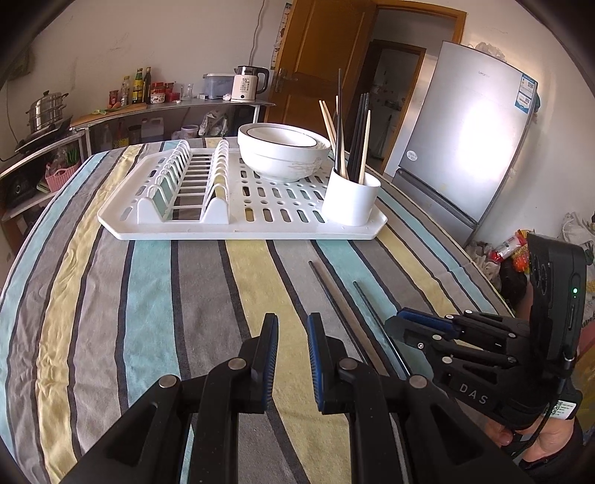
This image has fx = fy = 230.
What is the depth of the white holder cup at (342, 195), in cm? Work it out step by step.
Physical span ~ 6.5 cm
Edges: (326, 191), (374, 204)
Span in the image = sqrt((374 - 326)**2 + (204 - 191)**2) = 50 px
Depth = focal length * physical span / span in the image = 230 * 6.5 / 50 = 29.9 cm
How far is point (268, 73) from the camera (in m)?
1.01
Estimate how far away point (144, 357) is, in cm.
13.0
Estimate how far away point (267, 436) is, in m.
0.12
